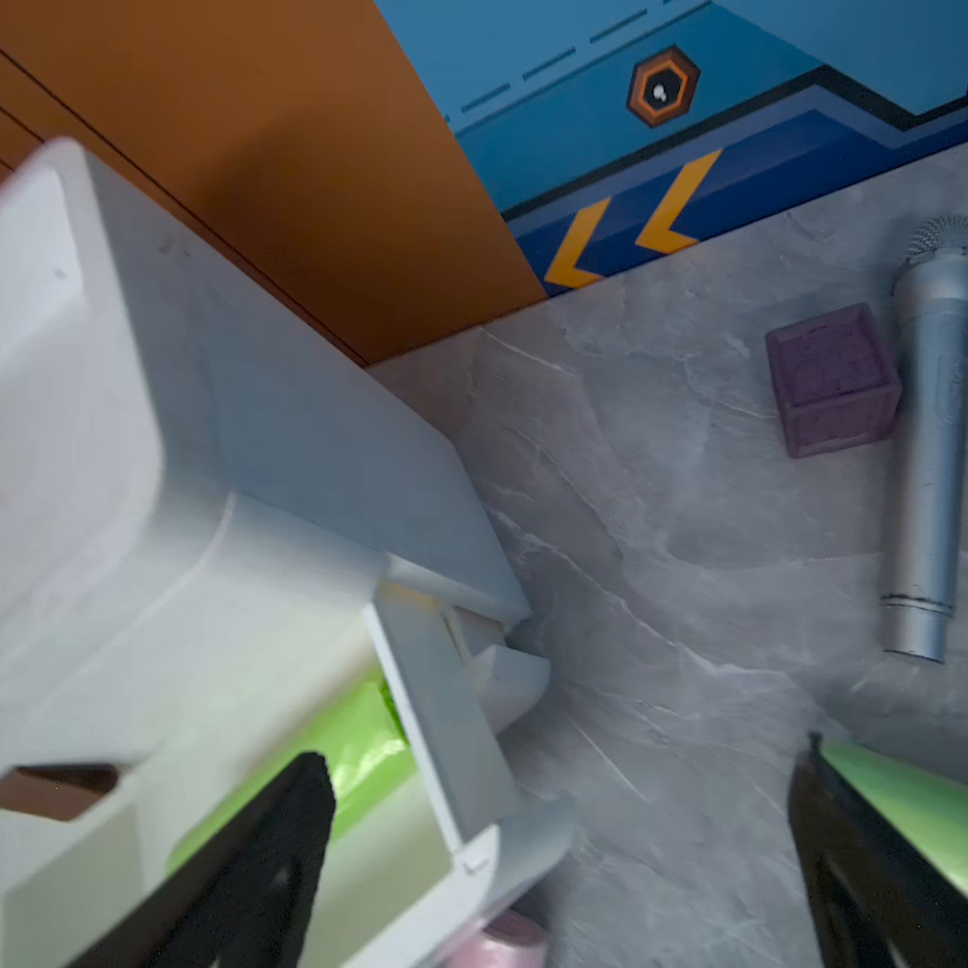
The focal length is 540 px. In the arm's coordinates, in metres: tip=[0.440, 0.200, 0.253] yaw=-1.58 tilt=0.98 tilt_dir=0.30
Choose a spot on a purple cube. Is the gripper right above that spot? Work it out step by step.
Purple cube: pixel (833, 380)
Where the gripper would land: (739, 764)
Error right in the image ≈ 0.078 m
Error up in the image ≈ 0.174 m
Image right, in the arm's axes = (cos(yaw), sin(yaw)) = (cos(-1.58), sin(-1.58)) = (-0.009, -1.000)
Image up, in the arm's axes = (-sin(yaw), cos(yaw)) = (1.000, -0.009)
Move = error right × image right + error up × image up = 0.078 × (-0.009, -1.000) + 0.174 × (1.000, -0.009) = (0.173, -0.080) m
New position = tip + move = (0.440, 0.200) + (0.173, -0.080) = (0.613, 0.120) m
Distance to move = √(0.173² + (-0.080)²) = 0.191 m
Lined up (within 0.02 m)? 0.191 ≥ 0.02, so no
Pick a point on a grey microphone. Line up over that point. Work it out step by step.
Grey microphone: pixel (932, 437)
Where the gripper would land: (739, 764)
Error right in the image ≈ 0.119 m
Error up in the image ≈ 0.142 m
Image right, in the arm's axes = (cos(yaw), sin(yaw)) = (cos(-1.58), sin(-1.58)) = (-0.009, -1.000)
Image up, in the arm's axes = (-sin(yaw), cos(yaw)) = (1.000, -0.009)
Move = error right × image right + error up × image up = 0.119 × (-0.009, -1.000) + 0.142 × (1.000, -0.009) = (0.141, -0.120) m
New position = tip + move = (0.440, 0.200) + (0.141, -0.120) = (0.581, 0.080) m
Distance to move = √(0.141² + (-0.120)²) = 0.185 m
Lined up before the move (within 0.02 m)? 0.185 ≥ 0.02, so no
